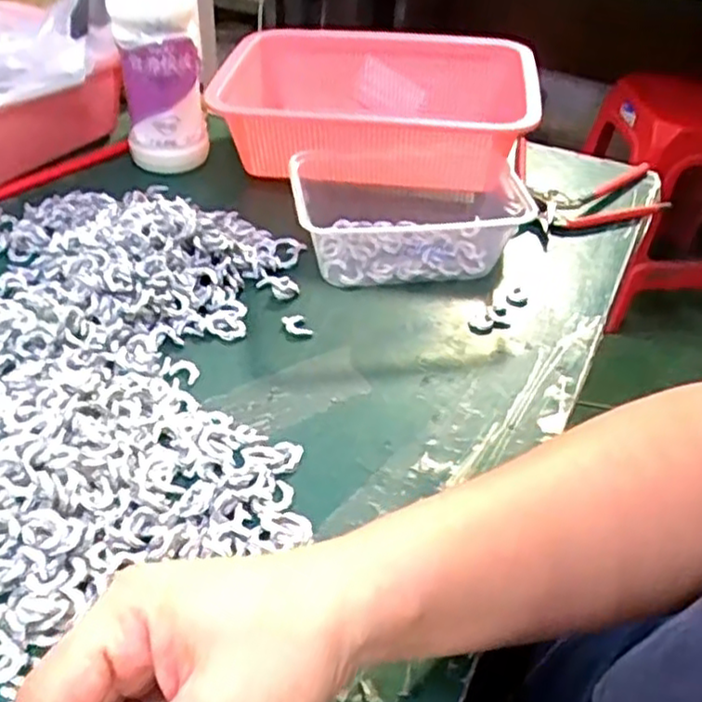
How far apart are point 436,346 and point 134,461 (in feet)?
0.661

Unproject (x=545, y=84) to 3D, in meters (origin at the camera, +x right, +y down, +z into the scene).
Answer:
(0.510, -0.700, 1.859)

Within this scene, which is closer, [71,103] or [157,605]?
[157,605]

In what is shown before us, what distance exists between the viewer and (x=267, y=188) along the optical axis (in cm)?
61.3

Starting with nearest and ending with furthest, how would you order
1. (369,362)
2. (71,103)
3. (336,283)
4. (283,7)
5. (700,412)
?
(700,412)
(369,362)
(336,283)
(71,103)
(283,7)

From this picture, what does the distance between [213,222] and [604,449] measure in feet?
1.069

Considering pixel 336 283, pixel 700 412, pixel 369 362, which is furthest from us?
pixel 336 283

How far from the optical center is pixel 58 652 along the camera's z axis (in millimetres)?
206

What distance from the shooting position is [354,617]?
22.7 centimetres

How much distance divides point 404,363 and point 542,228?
19.0 centimetres

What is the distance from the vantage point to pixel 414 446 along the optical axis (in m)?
0.403

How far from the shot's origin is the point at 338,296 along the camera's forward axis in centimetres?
49.6

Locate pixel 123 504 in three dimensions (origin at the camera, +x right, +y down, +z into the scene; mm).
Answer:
(-112, 76, 349)

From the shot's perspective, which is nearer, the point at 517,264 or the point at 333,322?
the point at 333,322

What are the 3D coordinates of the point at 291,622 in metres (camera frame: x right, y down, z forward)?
(-0.018, 0.083, 0.216)

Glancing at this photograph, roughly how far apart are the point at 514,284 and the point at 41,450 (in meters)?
0.327

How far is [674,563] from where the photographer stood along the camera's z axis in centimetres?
28.5

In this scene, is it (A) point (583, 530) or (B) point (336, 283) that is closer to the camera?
(A) point (583, 530)

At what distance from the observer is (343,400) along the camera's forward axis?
0.422m

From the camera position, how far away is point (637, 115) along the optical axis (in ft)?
4.424

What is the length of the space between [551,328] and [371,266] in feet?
0.434

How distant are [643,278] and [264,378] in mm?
1258

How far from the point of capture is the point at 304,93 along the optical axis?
2.252 feet
